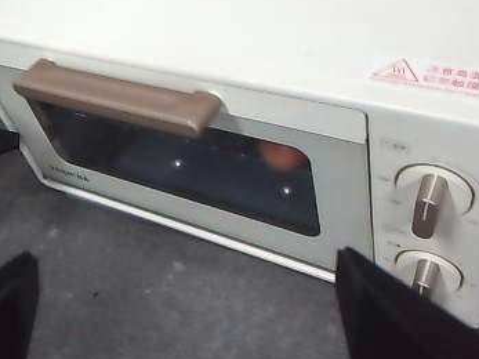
By how much should the gripper move forward to bring its tips level with the handle @ 177,112? No need to be exact. Answer in a sentence.
Along where the gripper points, the separation between its tips and the handle @ 177,112 is 21 centimetres.

